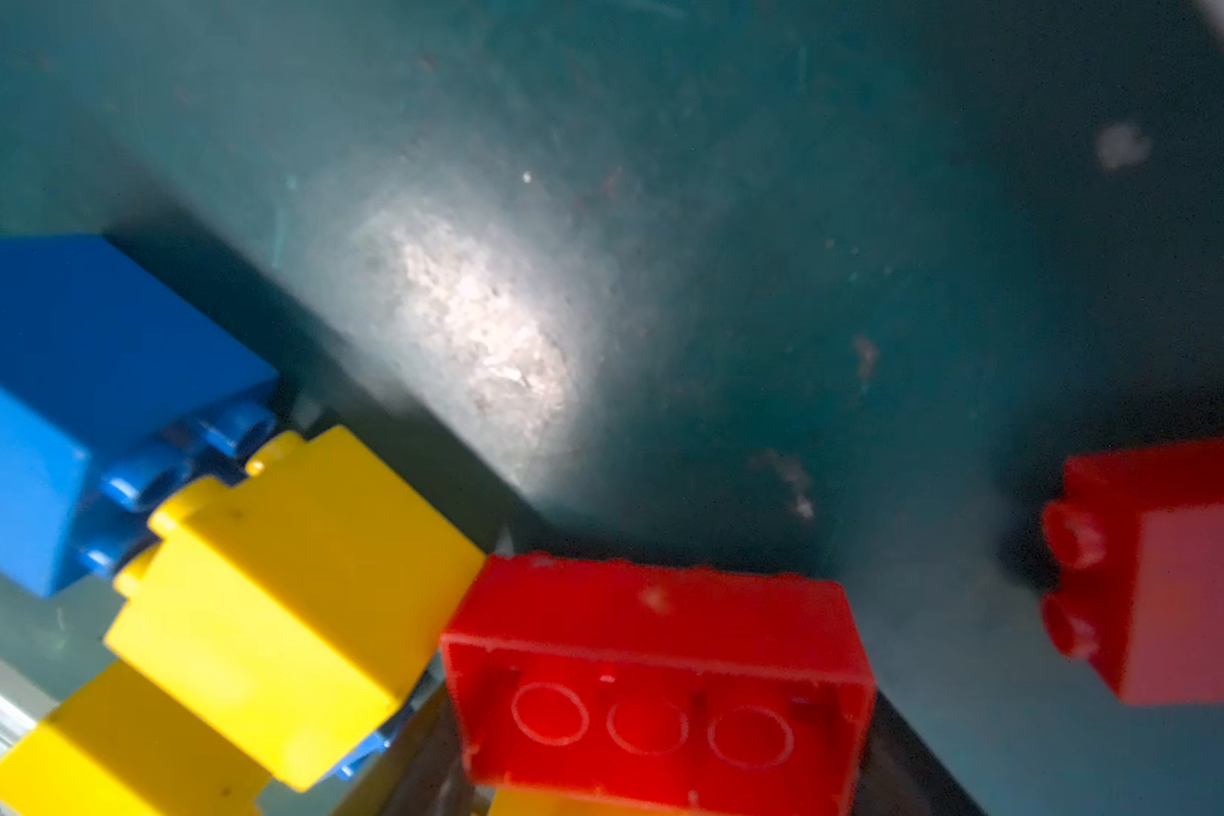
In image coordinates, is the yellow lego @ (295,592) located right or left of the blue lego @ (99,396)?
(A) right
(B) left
(A)
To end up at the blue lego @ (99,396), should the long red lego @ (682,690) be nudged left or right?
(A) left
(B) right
(A)
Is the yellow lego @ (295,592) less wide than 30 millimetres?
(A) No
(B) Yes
(A)
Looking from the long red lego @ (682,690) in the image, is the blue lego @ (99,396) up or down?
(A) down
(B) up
(B)
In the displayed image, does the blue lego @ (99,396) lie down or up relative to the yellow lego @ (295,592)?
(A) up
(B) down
(A)
